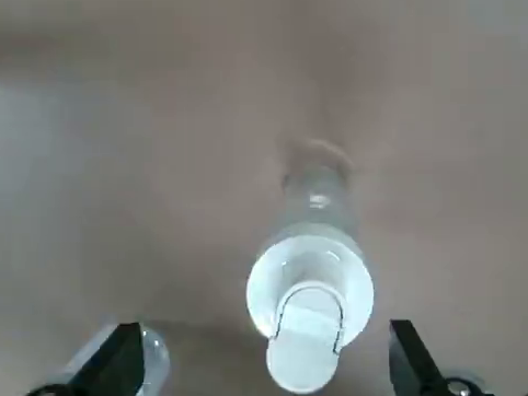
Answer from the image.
From the hand's current position, the white-capped condiment bottle at (x=310, y=289) is to the right.
In the eye-in-hand camera, the up/down gap between the gripper's aim and the white-capped condiment bottle at (x=310, y=289) is 8 mm up.
Seen from the camera, the white-capped condiment bottle at (x=310, y=289) lies at a depth of 169 mm.
